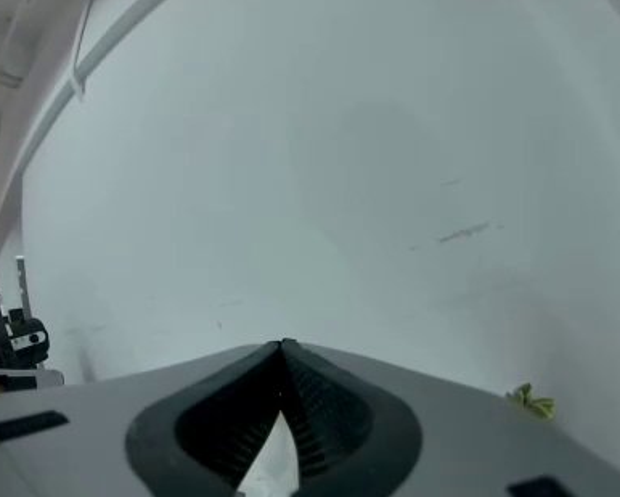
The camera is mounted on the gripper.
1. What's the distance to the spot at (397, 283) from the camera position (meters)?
0.372 meters
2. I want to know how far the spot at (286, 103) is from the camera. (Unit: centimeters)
40.5 centimeters
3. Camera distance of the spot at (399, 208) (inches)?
14.4 inches
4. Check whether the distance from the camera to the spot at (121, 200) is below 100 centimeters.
Yes
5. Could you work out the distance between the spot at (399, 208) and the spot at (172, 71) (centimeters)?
65.6 centimeters
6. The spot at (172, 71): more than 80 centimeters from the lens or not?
No
